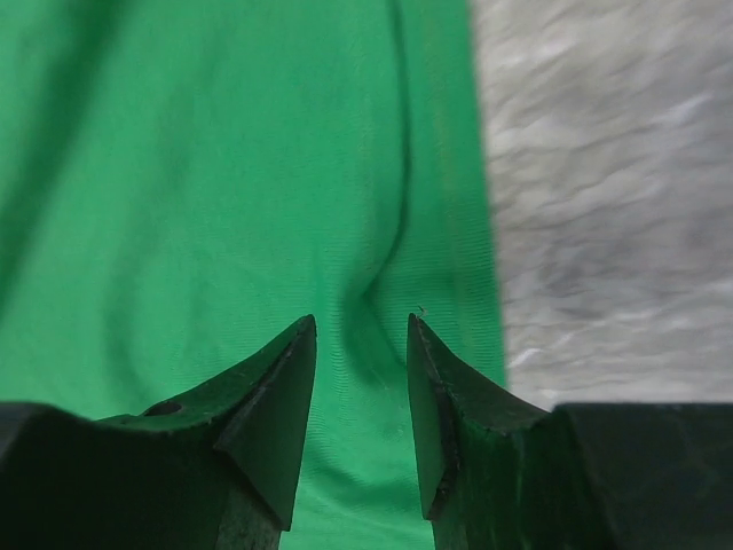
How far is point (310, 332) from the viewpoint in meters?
0.140

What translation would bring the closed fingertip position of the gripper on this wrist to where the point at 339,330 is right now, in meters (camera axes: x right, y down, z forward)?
(-0.010, 0.007, 0.047)

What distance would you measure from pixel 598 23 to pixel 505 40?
0.029 m

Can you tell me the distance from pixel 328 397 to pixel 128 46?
0.165m

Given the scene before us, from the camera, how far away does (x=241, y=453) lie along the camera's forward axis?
71mm

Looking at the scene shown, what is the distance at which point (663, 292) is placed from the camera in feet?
0.549

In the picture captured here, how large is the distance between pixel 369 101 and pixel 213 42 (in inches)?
2.44

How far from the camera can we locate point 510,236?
17.1 centimetres

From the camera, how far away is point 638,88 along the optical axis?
5.80 inches

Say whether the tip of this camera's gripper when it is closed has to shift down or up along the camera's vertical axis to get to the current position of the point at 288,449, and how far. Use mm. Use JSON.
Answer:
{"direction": "down", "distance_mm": 24}

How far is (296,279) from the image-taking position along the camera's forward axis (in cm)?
19.2

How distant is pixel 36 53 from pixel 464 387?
20.6cm

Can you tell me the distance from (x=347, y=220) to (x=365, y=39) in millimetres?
65

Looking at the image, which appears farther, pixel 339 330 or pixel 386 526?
pixel 386 526

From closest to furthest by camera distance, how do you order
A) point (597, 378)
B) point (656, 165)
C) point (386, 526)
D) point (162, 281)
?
1. point (656, 165)
2. point (597, 378)
3. point (162, 281)
4. point (386, 526)

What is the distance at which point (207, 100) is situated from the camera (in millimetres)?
173

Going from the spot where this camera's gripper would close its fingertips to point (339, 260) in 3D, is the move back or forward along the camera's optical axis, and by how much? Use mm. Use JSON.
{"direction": "forward", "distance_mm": 36}

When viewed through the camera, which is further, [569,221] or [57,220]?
[57,220]

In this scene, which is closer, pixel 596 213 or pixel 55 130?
pixel 596 213

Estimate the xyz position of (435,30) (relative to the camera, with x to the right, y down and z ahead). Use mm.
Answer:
(20, -82, 152)

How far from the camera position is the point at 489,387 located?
0.288ft

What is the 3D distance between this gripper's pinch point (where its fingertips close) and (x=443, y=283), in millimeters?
47

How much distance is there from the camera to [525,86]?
0.153 metres

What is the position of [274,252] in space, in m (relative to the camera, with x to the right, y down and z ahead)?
(-0.043, -0.008, 0.190)

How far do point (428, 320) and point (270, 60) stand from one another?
0.117 metres

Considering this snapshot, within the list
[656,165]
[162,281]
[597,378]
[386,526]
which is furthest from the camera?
[386,526]

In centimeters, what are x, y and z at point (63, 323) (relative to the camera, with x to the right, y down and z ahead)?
(-15.4, 2.5, 22.1)
